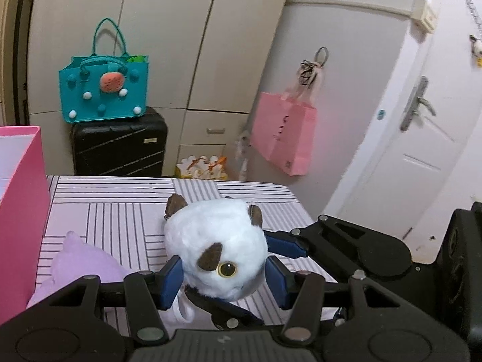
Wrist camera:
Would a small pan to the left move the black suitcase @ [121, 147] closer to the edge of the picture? No.
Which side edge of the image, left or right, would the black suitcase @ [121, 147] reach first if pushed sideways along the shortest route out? Left.
